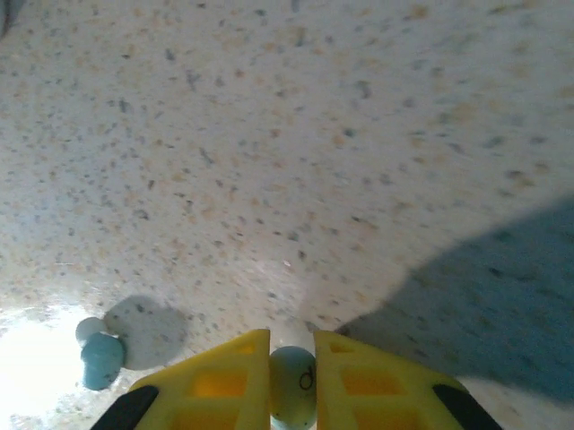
If the loose earbud seen at [100, 356] and the held earbud seen at [292, 390] were slid sideways until both sat on one line of sight from the camera, which would be hidden behind the other, the held earbud seen at [292, 390] or the loose earbud seen at [100, 356]?

the loose earbud

Which side of the loose earbud seen at [100, 356], left or right, should a spoon go if it must sit between the loose earbud seen at [100, 356] and the held earbud seen at [292, 390] in the picture?

right

To drop the loose earbud seen at [100, 356] out of the shot soonest, which way should the camera pan, left or right?

right

If an ultrasonic sensor beside the lens pinged both, which echo would return last: the loose earbud seen at [100, 356] or the held earbud seen at [292, 390]?

the loose earbud

